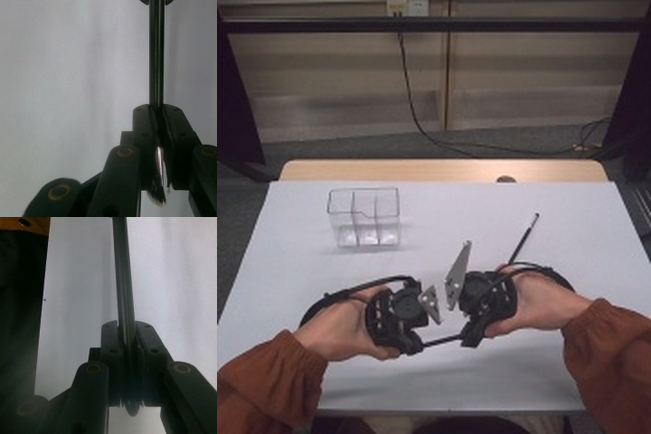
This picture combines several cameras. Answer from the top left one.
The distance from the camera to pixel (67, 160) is 17.3 cm.
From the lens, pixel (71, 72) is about 17.5 cm away.
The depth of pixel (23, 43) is 18.0 cm.
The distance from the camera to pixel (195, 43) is 16.2 cm.
